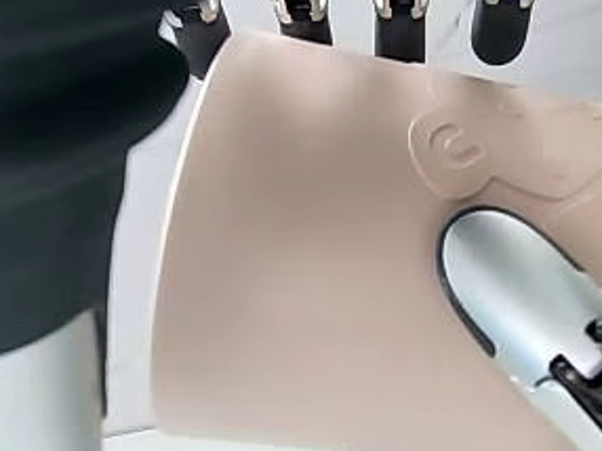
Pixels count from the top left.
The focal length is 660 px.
- Depth reading at the surface at (367, 203) (meters)? A rough figure will do.
- 0.12 metres
- How far is the surface at (400, 361) from where the picture was taken (meters)? A rough figure will do.
- 0.12 metres
- How far is the surface at (367, 203) from the surface at (198, 395) (meters)? A rough figure will do.
- 0.04 metres
- Kindly provide the distance between the surface at (238, 70) and the surface at (400, 361). (in meters) A rough figure will do.
- 0.06 metres
- What is the distance between the surface at (415, 76) and the surface at (457, 150), measured point to point (meters)? A rough figure will do.
- 0.02 metres
- What distance separates the surface at (198, 395) from the camera (meters)? A rough figure will do.
- 0.12 metres
